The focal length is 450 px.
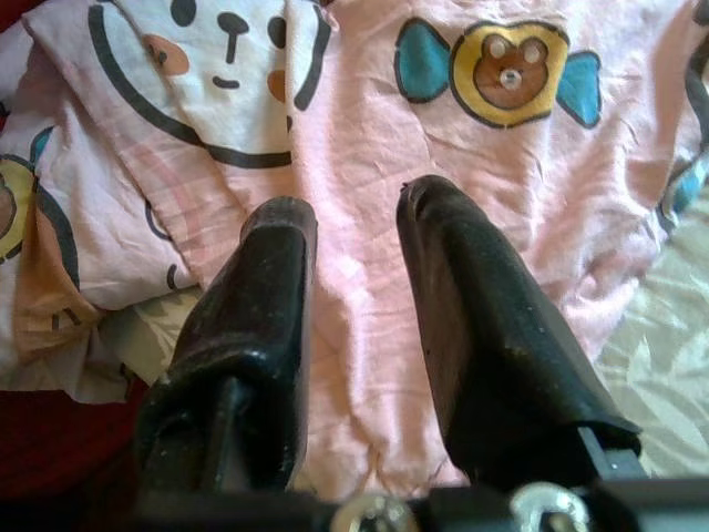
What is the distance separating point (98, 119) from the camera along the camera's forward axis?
11.02 inches

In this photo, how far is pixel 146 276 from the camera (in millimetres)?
289

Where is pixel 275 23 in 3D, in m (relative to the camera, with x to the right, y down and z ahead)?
(-0.051, -0.164, 0.301)

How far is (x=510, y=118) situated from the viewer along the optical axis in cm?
27.6

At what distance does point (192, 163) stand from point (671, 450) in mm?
338

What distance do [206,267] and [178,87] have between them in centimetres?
11.8

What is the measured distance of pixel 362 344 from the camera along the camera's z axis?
0.27 m

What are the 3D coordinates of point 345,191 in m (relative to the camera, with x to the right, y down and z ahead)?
(-0.003, -0.046, 0.282)

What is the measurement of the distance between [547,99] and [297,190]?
0.547 feet

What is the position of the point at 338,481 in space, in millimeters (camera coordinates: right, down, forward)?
(-6, 128, 259)

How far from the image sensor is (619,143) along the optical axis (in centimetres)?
27.5

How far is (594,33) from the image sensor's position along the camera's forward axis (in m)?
0.28

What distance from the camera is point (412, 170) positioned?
0.28 metres

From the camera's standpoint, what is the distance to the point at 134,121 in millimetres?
282

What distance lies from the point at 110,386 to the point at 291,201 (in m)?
0.38

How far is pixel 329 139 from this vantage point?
286 mm

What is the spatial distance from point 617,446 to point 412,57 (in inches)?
10.65

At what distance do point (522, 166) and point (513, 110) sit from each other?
0.121 ft
